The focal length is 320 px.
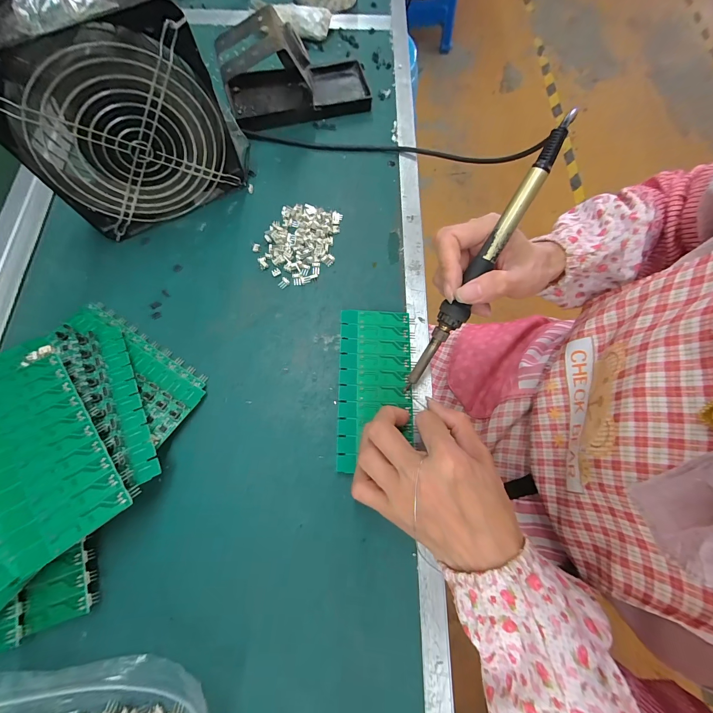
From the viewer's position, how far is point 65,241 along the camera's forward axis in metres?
0.31

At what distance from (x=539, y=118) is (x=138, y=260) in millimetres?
1915

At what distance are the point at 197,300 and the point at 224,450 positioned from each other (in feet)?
0.47

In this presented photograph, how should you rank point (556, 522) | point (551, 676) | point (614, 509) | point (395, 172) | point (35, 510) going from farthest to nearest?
point (395, 172) → point (556, 522) → point (614, 509) → point (35, 510) → point (551, 676)

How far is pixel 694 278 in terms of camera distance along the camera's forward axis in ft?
0.71

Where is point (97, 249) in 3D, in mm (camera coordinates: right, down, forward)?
(-257, -106, 315)

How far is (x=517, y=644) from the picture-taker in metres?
0.19

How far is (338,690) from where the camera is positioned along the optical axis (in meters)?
0.22

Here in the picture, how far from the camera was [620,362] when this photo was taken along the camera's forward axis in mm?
237

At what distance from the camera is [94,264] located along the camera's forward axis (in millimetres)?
313

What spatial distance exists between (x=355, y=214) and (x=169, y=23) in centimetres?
18.9

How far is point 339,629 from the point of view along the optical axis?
23.0 centimetres

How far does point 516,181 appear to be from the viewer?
1291 millimetres

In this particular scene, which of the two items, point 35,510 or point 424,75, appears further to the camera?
point 424,75

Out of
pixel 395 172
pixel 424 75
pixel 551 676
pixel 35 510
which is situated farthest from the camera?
pixel 424 75

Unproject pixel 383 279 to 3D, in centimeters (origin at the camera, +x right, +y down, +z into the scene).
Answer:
(2.7, -7.6, 31.3)

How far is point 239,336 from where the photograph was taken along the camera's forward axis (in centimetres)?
29.1

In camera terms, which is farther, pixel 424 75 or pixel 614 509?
pixel 424 75

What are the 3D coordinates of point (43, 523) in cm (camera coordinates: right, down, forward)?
(-19.3, 10.4, 19.6)

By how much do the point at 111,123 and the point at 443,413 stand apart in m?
0.33

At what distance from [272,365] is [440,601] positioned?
22.5 centimetres

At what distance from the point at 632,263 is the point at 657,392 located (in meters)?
0.15

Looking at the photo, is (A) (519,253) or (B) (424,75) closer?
(A) (519,253)
